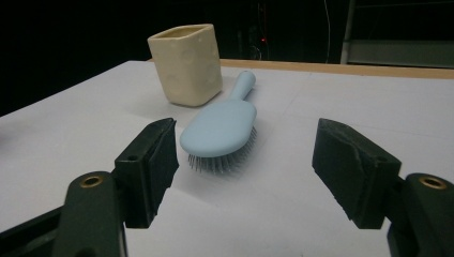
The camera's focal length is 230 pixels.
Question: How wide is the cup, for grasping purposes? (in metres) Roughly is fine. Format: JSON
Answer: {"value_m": 0.09}

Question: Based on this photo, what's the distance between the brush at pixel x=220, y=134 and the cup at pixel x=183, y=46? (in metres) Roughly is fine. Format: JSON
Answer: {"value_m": 0.15}

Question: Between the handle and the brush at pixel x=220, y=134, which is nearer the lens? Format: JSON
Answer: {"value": "brush"}

